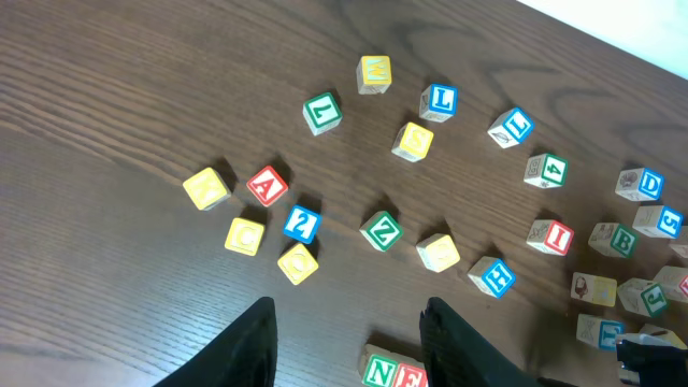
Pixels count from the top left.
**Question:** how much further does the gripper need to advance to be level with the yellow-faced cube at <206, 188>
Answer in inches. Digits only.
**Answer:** 8.8

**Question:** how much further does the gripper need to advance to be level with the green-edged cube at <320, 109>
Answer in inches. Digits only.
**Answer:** 11.0

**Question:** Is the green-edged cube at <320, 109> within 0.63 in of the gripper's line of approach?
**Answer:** no

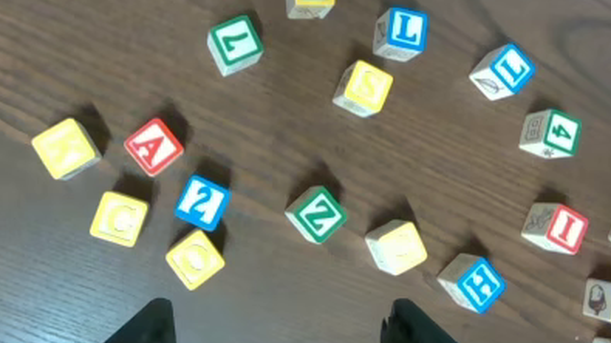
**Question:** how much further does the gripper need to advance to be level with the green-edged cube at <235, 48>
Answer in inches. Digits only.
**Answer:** 10.9

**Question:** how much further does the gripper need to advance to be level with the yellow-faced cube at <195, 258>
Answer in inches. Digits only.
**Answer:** 7.8

